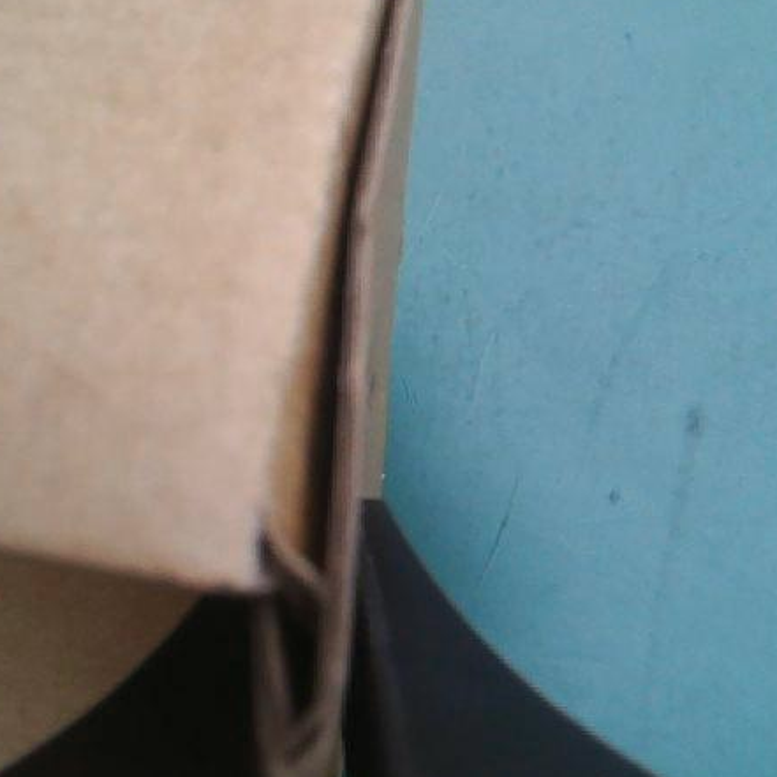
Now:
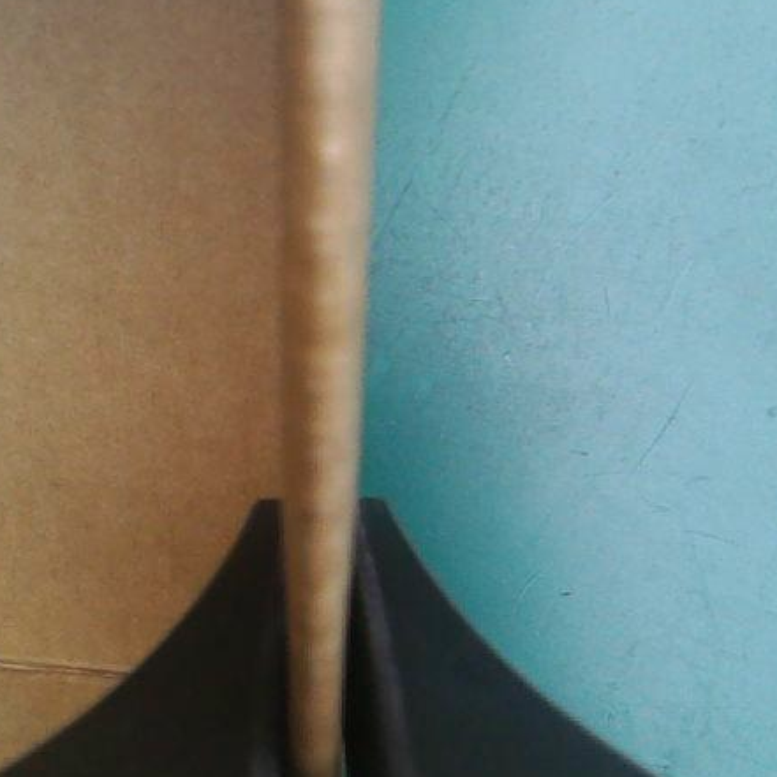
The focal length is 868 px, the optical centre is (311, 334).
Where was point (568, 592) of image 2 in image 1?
hidden
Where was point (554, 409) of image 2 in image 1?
hidden
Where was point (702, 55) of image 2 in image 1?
[466, 97]
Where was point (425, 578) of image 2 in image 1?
on the gripper
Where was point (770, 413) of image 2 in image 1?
[612, 499]
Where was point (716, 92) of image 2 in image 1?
[488, 137]
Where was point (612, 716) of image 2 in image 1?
out of view
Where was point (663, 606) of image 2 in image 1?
hidden
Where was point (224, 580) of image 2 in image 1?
on the gripper
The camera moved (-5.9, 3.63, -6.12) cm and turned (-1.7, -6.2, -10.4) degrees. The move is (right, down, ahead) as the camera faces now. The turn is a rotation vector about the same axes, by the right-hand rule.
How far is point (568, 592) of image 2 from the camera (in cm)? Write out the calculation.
Same point in image 1: hidden, so can't triangulate
Estimated depth ≈ 34.6 cm
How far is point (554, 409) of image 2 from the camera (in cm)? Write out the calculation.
Same point in image 1: hidden, so can't triangulate
Estimated depth ≈ 36.1 cm
